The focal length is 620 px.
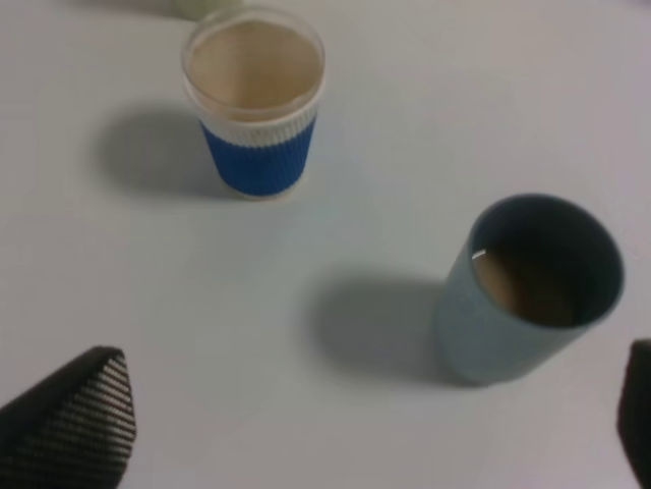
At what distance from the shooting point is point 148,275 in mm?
332

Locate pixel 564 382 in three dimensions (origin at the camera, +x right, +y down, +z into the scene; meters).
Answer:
(0.122, 0.072, 0.318)

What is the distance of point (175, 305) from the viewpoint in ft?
1.064

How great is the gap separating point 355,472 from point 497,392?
0.272 ft

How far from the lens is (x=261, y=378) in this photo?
0.308 m

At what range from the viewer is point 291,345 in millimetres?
318

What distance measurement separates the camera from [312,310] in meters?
0.328

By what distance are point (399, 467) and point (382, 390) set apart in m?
0.036

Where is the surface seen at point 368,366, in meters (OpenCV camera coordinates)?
(0.022, 0.063, 0.314)

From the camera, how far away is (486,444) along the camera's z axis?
29.9cm

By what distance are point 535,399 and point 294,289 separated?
0.441ft

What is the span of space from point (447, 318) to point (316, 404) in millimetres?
76

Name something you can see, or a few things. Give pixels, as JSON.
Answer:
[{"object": "paper cup", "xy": [254, 102]}, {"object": "teal cup", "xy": [529, 290]}]

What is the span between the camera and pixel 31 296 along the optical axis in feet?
1.058

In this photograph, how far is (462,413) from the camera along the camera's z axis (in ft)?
1.005
